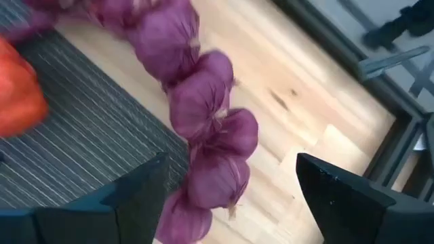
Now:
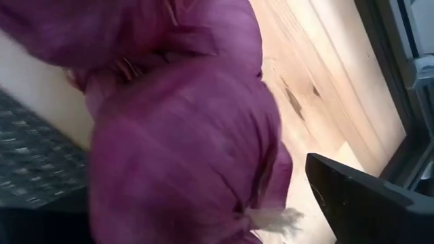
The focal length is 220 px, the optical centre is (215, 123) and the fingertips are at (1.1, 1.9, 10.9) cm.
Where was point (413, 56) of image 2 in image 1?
[358, 60]
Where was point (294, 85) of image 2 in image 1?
[277, 90]
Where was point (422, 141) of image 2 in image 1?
[404, 119]
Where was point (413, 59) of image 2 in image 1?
[358, 62]
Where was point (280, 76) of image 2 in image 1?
[265, 86]
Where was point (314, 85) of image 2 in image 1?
[292, 89]
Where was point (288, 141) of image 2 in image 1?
[280, 125]
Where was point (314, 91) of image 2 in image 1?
[293, 92]
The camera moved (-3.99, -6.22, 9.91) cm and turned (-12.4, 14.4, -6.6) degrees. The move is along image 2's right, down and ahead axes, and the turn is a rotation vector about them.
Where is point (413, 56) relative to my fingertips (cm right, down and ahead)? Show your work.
Match in image 1: (358, 60)
Lens distortion: small
Corrected for the turn = (358, 60) rotated by (12.4, -14.4, 6.6) degrees = (305, 30)
Shift in x = 305 − 413 = -108 px
Pixels from centre = 305 − 215 = 90 px
Depth = (focal length × move right − pixels from centre × move ahead) ÷ shift = (220 × (-3.99) − 90 × 9.91) ÷ (-108) = (-877.8 − 891.9) ÷ (-108) = -1769.7 ÷ (-108) = 16.4 cm
Right of the camera = (x − centre x) × depth ÷ focal length = (413 − 215) × 16.4 ÷ 220 = 14.8 cm
Down from the camera = (y − centre y) × depth ÷ focal length = (56 − 123) × 16.4 ÷ 220 = -5.0 cm
Offset = (right, down, depth) − fingertips = (14.8, -5.0, 16.4) − (1.1, 1.9, 10.9) = (13.7, -6.9, 5.5) cm
If I closed now, would that point be between the fingertips? no
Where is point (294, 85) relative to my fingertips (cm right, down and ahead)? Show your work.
Match in image 1: (277, 90)
Lens distortion: small
Corrected for the turn = (277, 90) rotated by (12.4, -14.4, 6.6) degrees = (228, 46)
Shift in x = 228 − 294 = -66 px
Pixels from centre = 228 − 215 = 13 px
Depth = (focal length × move right − pixels from centre × move ahead) ÷ shift = (220 × (-3.99) − 13 × 9.91) ÷ (-66) = (-877.8 − 128.83) ÷ (-66) = -1006.63 ÷ (-66) = 15.3 cm
Right of the camera = (x − centre x) × depth ÷ focal length = (294 − 215) × 15.3 ÷ 220 = 5.5 cm
Down from the camera = (y − centre y) × depth ÷ focal length = (85 − 123) × 15.3 ÷ 220 = -2.6 cm
Offset = (right, down, depth) − fingertips = (5.5, -2.6, 15.3) − (1.1, 1.9, 10.9) = (4.4, -4.5, 4.4) cm
If I closed now, would that point be between the fingertips? no
